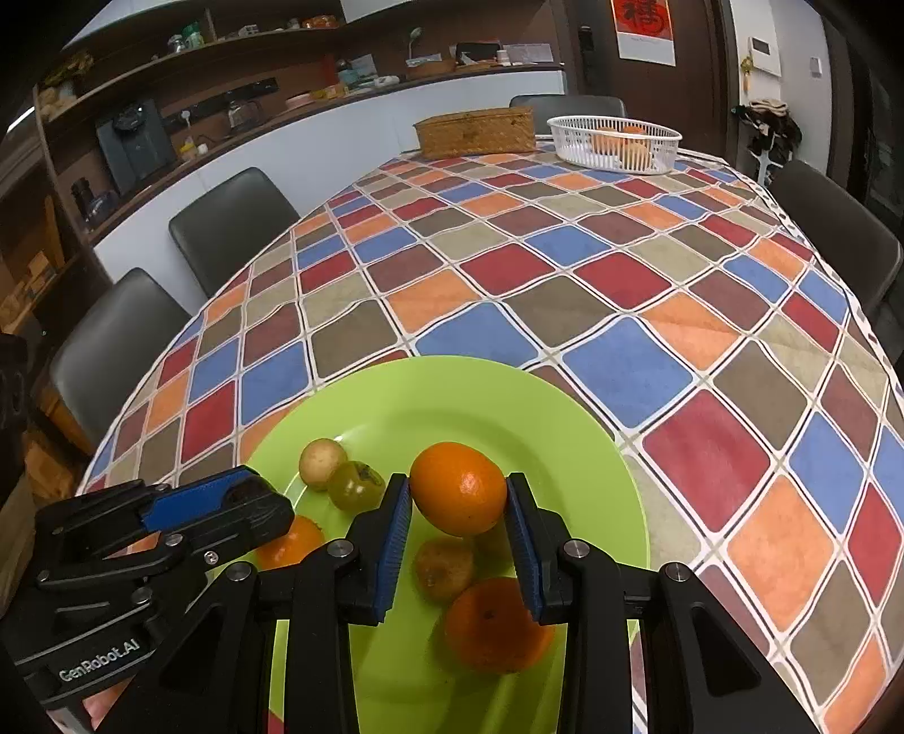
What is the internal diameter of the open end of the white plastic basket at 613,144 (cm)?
24.9cm

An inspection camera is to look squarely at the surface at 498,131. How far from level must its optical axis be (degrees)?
5°

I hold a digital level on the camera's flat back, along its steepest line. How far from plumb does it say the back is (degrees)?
45°

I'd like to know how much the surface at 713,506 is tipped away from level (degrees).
0°

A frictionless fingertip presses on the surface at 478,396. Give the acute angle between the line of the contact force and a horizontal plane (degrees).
75°

